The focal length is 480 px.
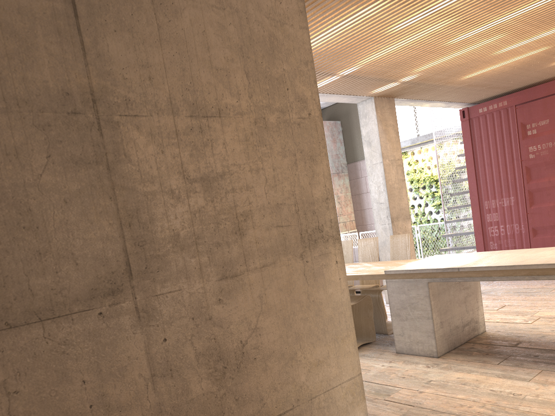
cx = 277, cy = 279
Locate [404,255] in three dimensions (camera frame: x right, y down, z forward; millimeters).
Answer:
(1674, -313, 6285)

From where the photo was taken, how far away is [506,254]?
4.74 meters

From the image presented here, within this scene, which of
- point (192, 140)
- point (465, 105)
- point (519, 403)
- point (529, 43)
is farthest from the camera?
point (465, 105)

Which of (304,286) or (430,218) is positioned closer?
(304,286)

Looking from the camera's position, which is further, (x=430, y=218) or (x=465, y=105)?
(x=430, y=218)

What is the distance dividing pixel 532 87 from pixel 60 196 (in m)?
8.61

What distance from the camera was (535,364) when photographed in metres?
4.19

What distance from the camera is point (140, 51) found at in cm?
255

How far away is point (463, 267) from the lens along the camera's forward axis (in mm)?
4372

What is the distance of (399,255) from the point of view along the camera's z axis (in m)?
6.34

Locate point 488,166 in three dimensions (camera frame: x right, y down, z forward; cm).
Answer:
(404, -218, 910)

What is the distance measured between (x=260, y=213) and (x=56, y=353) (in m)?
1.45

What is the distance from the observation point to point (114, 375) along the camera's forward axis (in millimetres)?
2422

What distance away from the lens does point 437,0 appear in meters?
4.12

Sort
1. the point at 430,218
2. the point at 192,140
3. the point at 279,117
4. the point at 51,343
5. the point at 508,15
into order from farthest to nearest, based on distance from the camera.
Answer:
the point at 430,218 → the point at 508,15 → the point at 279,117 → the point at 192,140 → the point at 51,343

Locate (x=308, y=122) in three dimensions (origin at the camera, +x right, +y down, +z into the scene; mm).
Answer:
(219, -1105, 3335)

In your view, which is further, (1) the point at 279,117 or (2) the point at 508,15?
(2) the point at 508,15

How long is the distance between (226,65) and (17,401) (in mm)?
2182

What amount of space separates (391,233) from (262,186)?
4.84 m

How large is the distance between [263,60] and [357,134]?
12.5 m

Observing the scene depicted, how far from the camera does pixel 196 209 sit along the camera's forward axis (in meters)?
2.75

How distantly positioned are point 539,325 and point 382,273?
1.89 m

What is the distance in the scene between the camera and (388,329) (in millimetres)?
6117
